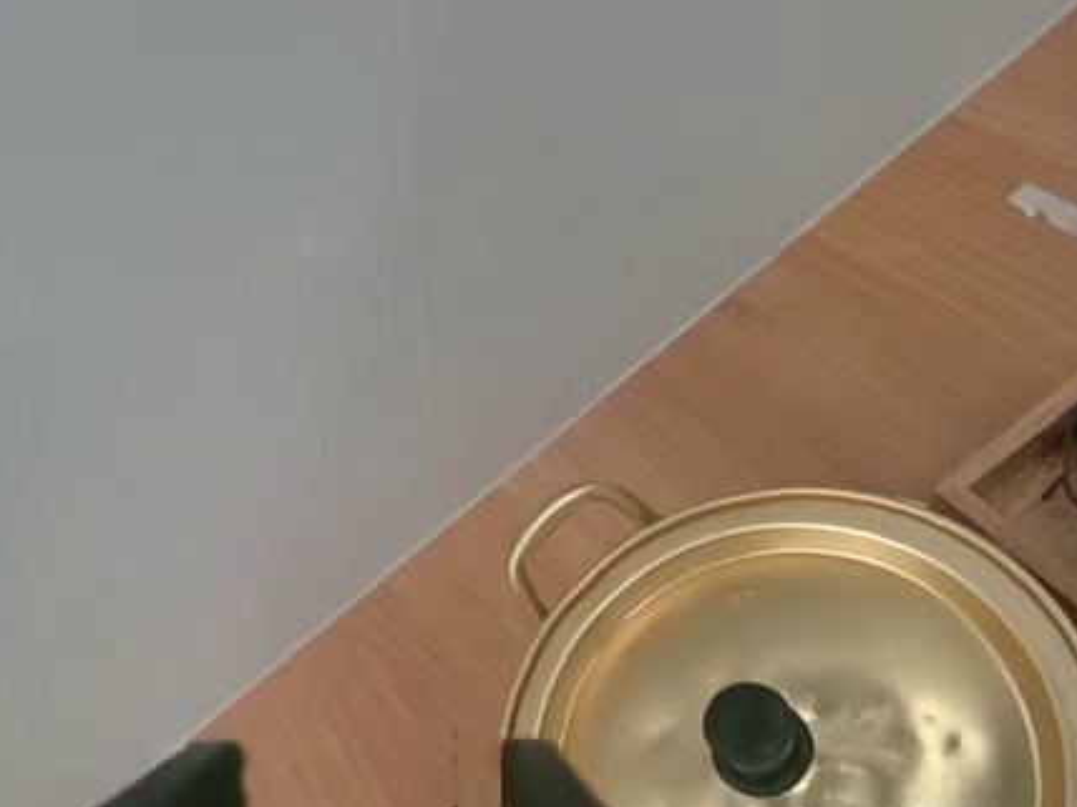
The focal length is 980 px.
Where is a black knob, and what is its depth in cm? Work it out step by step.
Location: (756, 737)
Endpoints: (712, 761), (802, 716)
Apparent size = sqrt((802 - 712)^2 + (761 - 716)^2) = 101 px
Actual size ≈ 2.7 cm
Depth = focal length * actual size / apparent size = 980 * 2.7 / 101 = 26.2 cm
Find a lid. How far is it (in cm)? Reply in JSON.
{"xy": [819, 695], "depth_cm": 27.8}
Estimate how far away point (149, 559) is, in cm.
39.2
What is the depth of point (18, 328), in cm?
30.5
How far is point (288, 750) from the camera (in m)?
0.45
